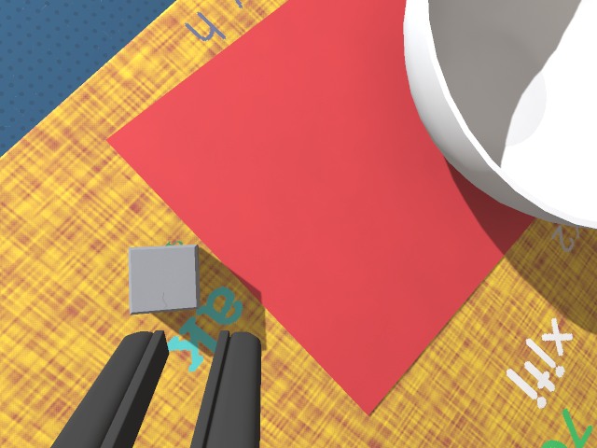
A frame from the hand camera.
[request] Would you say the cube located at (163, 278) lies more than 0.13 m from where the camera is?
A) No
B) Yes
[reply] B)
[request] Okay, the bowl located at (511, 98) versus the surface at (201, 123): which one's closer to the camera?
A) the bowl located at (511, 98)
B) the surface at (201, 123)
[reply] B)
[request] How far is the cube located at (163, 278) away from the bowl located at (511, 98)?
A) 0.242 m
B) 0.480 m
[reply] A)
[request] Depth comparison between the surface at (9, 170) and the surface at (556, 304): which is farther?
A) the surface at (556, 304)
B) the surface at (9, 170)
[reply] A)
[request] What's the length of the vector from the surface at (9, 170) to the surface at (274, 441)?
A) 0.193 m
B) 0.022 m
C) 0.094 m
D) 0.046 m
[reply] A)
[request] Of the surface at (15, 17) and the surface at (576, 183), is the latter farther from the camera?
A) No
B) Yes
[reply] A)
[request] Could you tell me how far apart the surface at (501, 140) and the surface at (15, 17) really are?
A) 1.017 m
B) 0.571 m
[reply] A)
